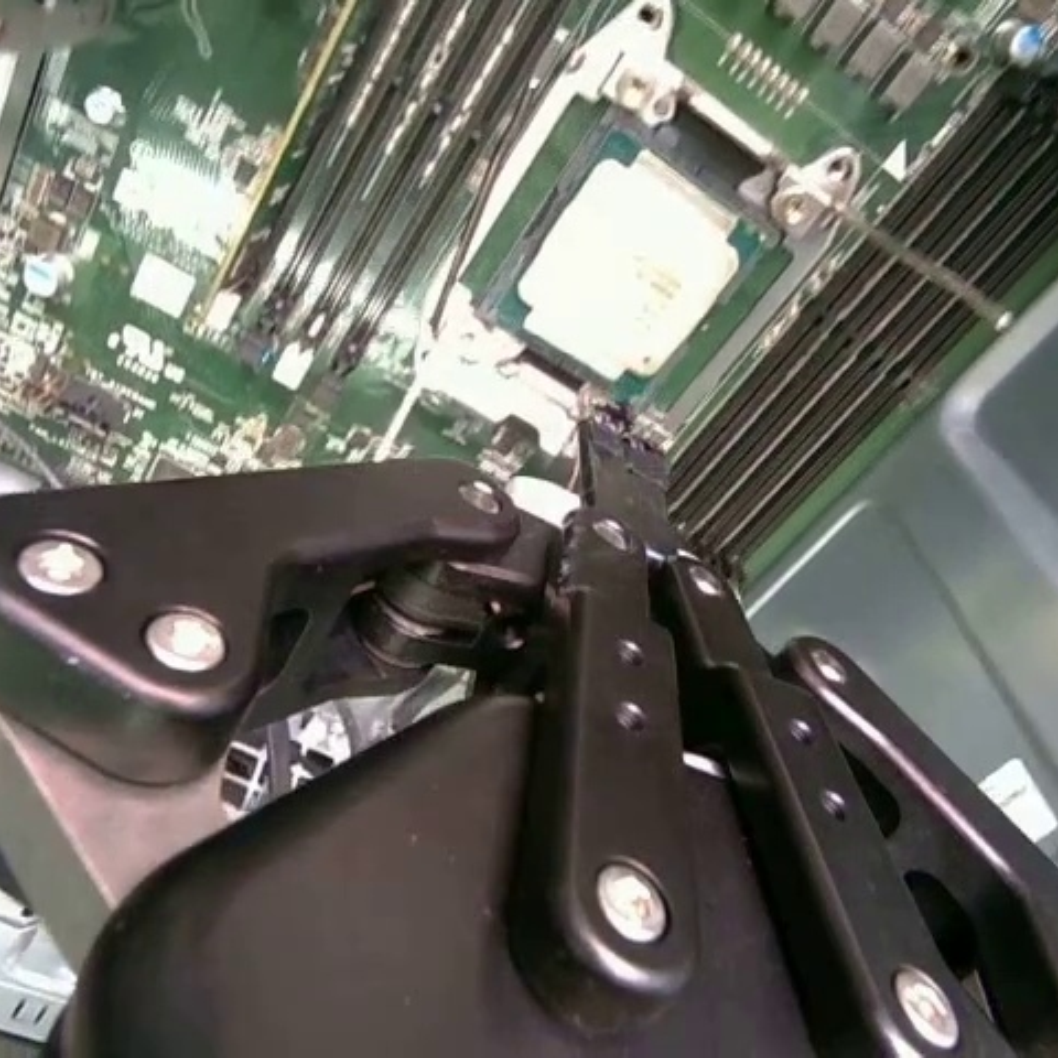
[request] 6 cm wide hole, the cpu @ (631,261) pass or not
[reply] yes
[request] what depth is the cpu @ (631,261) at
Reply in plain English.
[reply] The cpu @ (631,261) is at a depth of 20.7 cm.
